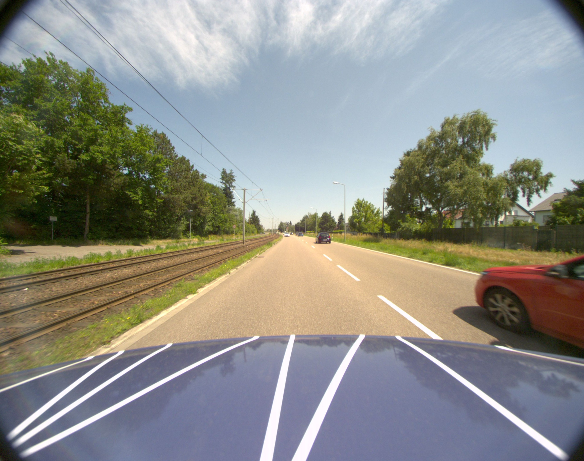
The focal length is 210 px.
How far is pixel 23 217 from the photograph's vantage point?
20168 mm

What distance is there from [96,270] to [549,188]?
118 ft

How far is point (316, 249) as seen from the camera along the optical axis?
19.4m

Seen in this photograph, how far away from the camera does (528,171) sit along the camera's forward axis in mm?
19899

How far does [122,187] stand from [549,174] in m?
43.3

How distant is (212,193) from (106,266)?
3656 cm

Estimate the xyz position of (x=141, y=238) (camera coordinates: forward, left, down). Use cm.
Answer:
(2712, 2005, 74)

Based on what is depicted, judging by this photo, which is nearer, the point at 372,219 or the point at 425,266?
the point at 425,266

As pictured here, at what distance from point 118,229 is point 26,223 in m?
6.99

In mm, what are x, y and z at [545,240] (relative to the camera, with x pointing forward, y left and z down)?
(14708, -18101, 591)

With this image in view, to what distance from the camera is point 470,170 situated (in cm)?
1997

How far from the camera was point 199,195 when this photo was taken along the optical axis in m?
33.7

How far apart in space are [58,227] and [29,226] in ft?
6.02

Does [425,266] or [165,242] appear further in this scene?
[165,242]

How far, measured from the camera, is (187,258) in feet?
42.5

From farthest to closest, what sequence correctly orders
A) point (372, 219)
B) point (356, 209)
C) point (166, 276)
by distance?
point (356, 209)
point (372, 219)
point (166, 276)

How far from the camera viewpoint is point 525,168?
20.2m

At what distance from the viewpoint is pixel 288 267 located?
383 inches

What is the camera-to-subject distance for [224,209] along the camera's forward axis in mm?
57077

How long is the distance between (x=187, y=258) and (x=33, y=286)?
7084 millimetres

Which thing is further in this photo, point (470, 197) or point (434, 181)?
point (434, 181)

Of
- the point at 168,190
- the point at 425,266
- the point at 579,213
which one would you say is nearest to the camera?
the point at 425,266

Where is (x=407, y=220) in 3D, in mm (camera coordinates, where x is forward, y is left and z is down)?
(36170, -20210, -2195)
